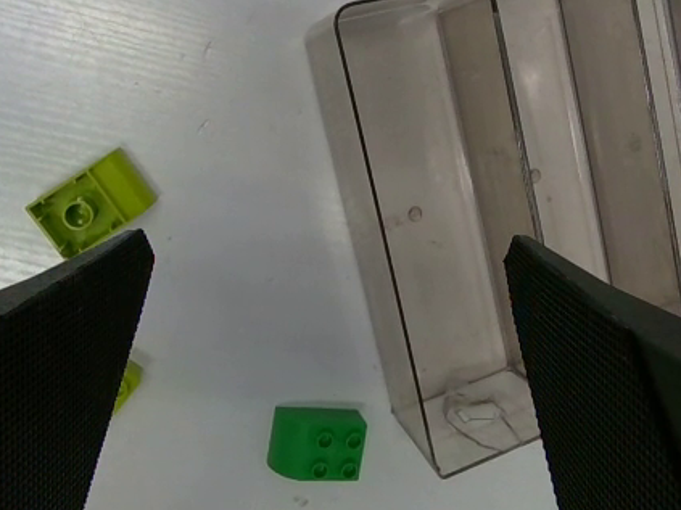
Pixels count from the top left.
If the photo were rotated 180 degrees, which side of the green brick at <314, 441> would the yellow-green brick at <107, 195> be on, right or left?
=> right
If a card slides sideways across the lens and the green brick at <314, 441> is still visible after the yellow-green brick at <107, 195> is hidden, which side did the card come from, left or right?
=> left
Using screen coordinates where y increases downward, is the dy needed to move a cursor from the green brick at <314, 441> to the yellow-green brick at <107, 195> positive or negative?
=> negative
